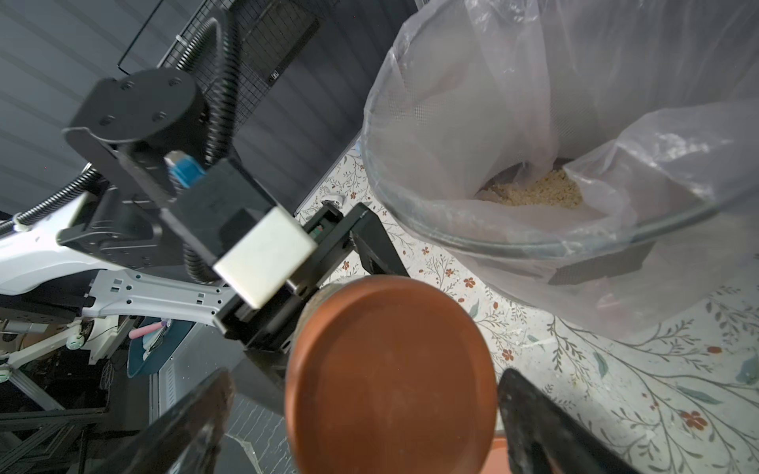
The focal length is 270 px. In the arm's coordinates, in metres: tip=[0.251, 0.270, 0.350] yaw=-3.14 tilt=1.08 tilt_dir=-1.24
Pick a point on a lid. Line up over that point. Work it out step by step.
Lid: at (391, 386)
Going straight down, the gripper lands at: (369, 384)
Gap right in the image ≈ 0.010 m
Gap up in the image ≈ 0.000 m
Image right, in the arm's axes = (cos(yaw), sin(yaw)) = (cos(-3.14), sin(-3.14)) = (-1.000, -0.002)
Image up, in the arm's axes = (-sin(yaw), cos(yaw)) = (0.002, -1.000)
Move = gap right · image right + gap up · image up = 0.010 · (-1.000, -0.002) + 0.000 · (0.002, -1.000) = (-0.010, 0.000) m
New position = tip + move = (0.251, 0.270) + (-0.010, 0.000) = (0.241, 0.270) m
Length of the move = √((-0.010)² + 0.000²) = 0.010 m
Already lined up (within 0.02 m)? 0.010 < 0.02, so yes
